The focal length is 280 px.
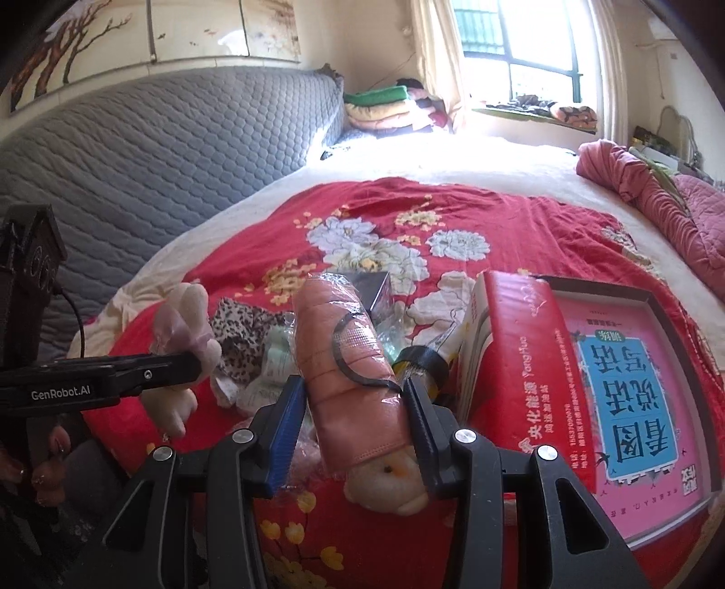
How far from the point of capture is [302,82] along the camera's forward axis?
3.613 feet

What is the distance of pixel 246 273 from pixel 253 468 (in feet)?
1.32

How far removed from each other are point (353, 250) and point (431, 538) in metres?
0.40

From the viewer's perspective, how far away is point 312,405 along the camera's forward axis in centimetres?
11.2

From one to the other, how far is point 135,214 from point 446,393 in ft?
2.46

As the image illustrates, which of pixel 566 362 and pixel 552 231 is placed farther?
pixel 552 231

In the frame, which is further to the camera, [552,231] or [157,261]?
[157,261]

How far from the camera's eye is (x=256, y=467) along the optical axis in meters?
0.07

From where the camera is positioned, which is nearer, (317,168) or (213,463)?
(213,463)

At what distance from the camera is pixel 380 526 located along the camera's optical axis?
0.15 metres

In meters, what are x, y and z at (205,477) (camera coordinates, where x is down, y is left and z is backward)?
(0.047, 0.043, -0.061)

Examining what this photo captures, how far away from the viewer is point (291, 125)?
1.05 meters

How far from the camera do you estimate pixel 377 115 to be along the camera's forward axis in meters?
1.52

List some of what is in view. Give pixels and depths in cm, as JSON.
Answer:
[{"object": "red box", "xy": [521, 363], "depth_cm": 13.9}, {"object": "small cream plush toy", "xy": [390, 483], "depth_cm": 14.7}, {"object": "grey headboard", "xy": [159, 145], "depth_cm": 52.4}]

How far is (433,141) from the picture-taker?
4.242ft

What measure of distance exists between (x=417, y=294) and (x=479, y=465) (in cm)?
27.6

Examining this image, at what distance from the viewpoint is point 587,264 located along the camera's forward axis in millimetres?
332

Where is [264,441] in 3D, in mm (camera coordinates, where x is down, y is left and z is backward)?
(40, 28, -75)
